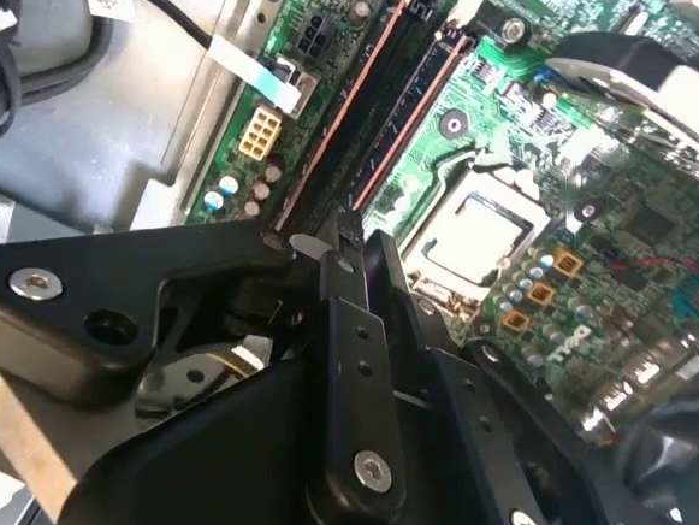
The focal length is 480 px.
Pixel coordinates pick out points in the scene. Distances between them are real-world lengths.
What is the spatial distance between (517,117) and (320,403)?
163 mm

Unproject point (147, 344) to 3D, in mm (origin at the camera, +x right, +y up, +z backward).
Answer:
(-29, -12, -68)

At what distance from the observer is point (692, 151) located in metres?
0.14

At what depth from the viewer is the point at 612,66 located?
0.13 meters

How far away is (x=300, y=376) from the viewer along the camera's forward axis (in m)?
0.08

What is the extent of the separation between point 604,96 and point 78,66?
19.4 cm

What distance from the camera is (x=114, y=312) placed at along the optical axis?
70 millimetres

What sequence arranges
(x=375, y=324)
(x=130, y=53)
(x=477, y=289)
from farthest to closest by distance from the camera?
(x=477, y=289) > (x=130, y=53) > (x=375, y=324)

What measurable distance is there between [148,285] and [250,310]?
32mm

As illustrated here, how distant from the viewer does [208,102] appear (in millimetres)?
202

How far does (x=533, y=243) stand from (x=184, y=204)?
16.1cm

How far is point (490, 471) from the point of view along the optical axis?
71mm

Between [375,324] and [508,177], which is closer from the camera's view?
[375,324]

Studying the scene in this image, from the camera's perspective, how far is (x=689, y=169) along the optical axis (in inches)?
6.35

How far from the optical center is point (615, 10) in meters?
0.18

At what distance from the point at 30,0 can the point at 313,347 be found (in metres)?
0.19

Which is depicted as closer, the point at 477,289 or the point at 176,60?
the point at 176,60

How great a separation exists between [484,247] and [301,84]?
10.7cm

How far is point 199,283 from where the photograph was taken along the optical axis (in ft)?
0.29

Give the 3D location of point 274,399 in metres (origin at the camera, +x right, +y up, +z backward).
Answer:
(-0.012, -0.022, -0.076)

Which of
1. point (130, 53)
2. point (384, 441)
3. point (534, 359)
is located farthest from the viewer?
point (534, 359)

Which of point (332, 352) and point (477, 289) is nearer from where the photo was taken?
point (332, 352)

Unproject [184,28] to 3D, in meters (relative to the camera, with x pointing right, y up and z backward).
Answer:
(-0.058, 0.083, -0.167)
